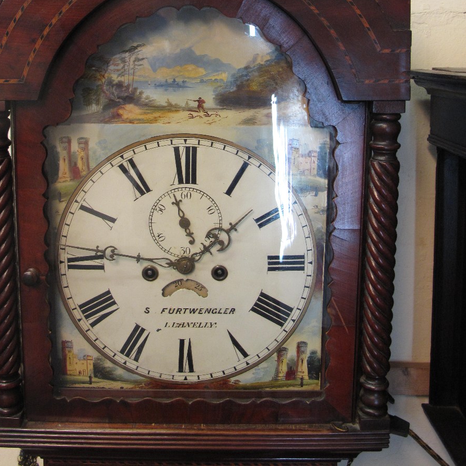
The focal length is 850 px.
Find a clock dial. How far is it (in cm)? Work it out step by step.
Pixel: (185, 258)
Edge pixels: (60, 241), (313, 277)
Size in the image = √((313 − 60)² + (277 − 241)²) = 256 px
Real size ≈ 31.5 cm
Depth = focal length × real size / size in the image = 850 × 31.5 / 256 = 104.6 cm
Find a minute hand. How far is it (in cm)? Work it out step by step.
Pixel: (116, 254)
Edge pixels: (66, 245), (173, 263)
Size in the image = √((173 − 66)² + (263 − 245)²) = 109 px
Real size ≈ 13.4 cm
Depth = focal length × real size / size in the image = 850 × 13.4 / 109 = 104.5 cm
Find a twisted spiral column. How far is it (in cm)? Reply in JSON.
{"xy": [1, 261], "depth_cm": 103.0}
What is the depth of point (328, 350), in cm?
104.3
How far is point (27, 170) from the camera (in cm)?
102.8
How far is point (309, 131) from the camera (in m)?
1.04
